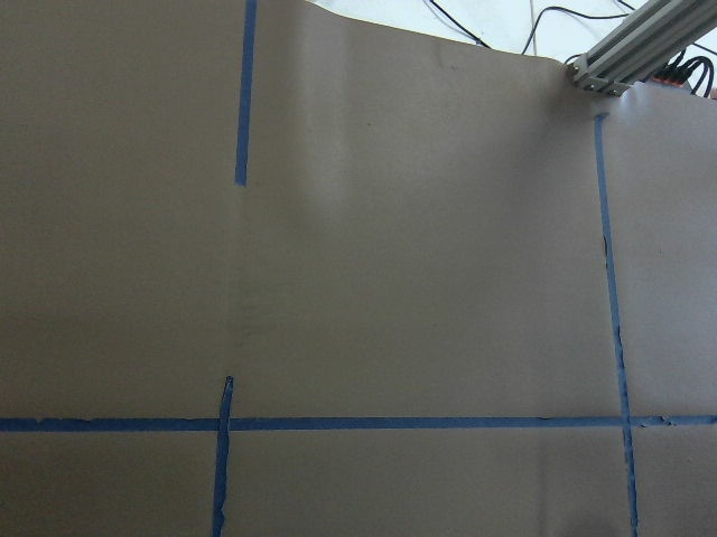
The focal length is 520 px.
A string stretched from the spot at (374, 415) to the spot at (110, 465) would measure 21 cm.
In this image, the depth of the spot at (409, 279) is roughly 49 cm.
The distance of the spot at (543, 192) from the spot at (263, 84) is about 31 cm.
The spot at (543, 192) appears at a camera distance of 56 cm.
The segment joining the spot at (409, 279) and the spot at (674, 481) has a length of 35 cm.
